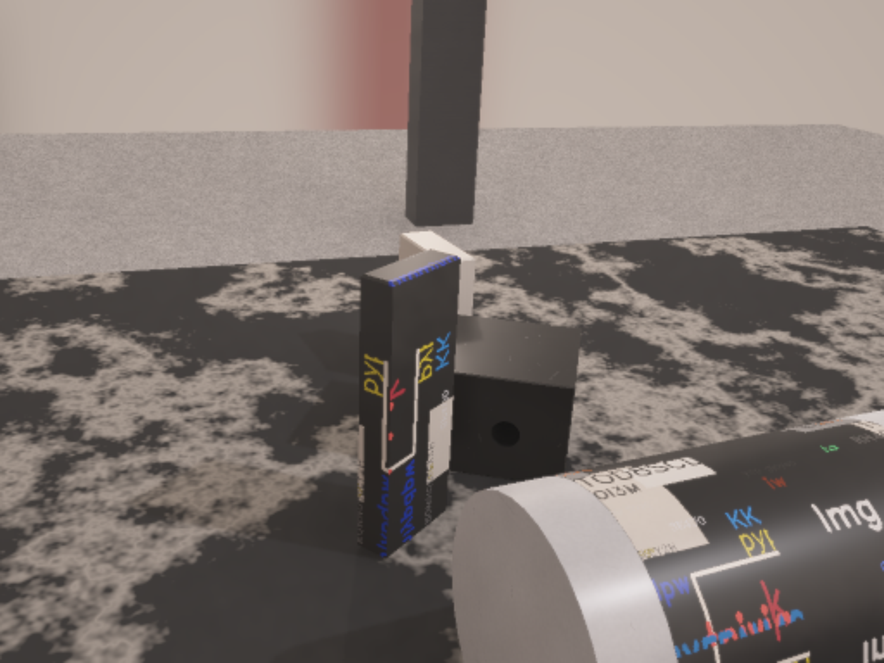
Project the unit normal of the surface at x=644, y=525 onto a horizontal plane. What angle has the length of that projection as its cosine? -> 76°
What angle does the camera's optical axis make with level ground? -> 23°
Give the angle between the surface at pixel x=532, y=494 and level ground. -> 15°
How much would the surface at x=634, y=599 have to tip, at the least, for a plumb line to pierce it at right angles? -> 38°
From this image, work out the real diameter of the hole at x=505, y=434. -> 1 cm
